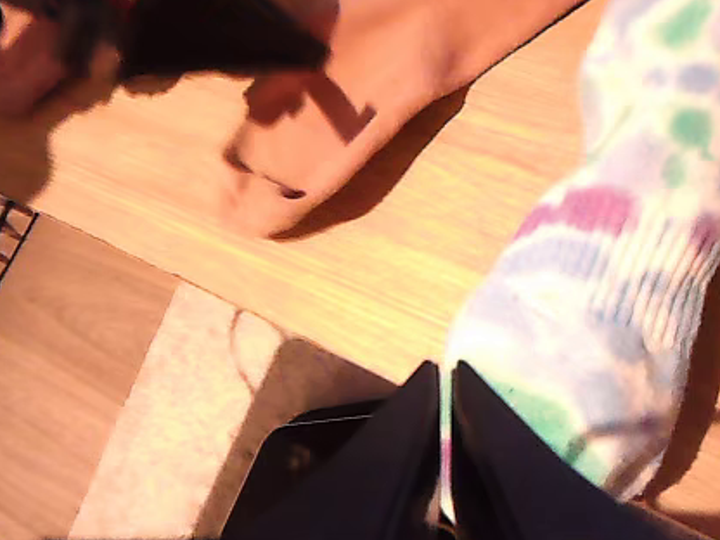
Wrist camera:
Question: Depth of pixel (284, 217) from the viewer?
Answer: 0.325 meters

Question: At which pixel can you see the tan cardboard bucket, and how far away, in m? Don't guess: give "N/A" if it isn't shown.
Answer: N/A

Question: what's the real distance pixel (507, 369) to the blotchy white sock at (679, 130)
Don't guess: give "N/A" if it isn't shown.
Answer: 0.088 meters

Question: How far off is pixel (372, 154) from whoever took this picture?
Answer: 0.318 meters

